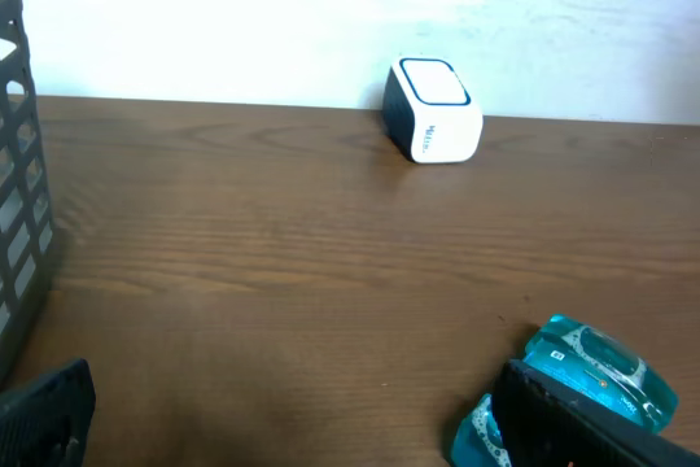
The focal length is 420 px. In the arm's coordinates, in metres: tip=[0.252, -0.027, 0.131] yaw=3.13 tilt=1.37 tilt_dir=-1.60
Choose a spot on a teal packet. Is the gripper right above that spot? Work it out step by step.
Teal packet: at (599, 370)
Where the gripper would land: below the picture
Error right in the picture ≈ 0.157 m
Error up in the picture ≈ 0.064 m
Picture right, in the arm's axes = (cos(yaw), sin(yaw)) = (cos(3.13), sin(3.13)) = (-1.000, 0.012)
Picture up, in the arm's axes = (-sin(yaw), cos(yaw)) = (-0.012, -1.000)
Move = error right × picture right + error up × picture up = 0.157 × (-1.000, 0.012) + 0.064 × (-0.012, -1.000) = (-0.158, -0.062) m
Goal = tip + move = (0.252, -0.027) + (-0.158, -0.062) = (0.094, -0.089) m
Length of the move = √((-0.158)² + (-0.062)²) = 0.170 m
Lined up (within 0.02 m)? 0.170 ≥ 0.02, so no
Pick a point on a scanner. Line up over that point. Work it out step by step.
Scanner: at (433, 109)
Where the gripper would land: below the picture
Error right in the picture ≈ 0.163 m
Error up in the picture ≈ 0.389 m
Picture right, in the arm's axes = (cos(yaw), sin(yaw)) = (cos(3.13), sin(3.13)) = (-1.000, 0.012)
Picture up, in the arm's axes = (-sin(yaw), cos(yaw)) = (-0.012, -1.000)
Move = error right × picture right + error up × picture up = 0.163 × (-1.000, 0.012) + 0.389 × (-0.012, -1.000) = (-0.168, -0.387) m
Goal = tip + move = (0.252, -0.027) + (-0.168, -0.387) = (0.084, -0.414) m
Length of the move = √((-0.168)² + (-0.387)²) = 0.422 m
Lined up before the move (within 0.02 m)? 0.422 ≥ 0.02, so no
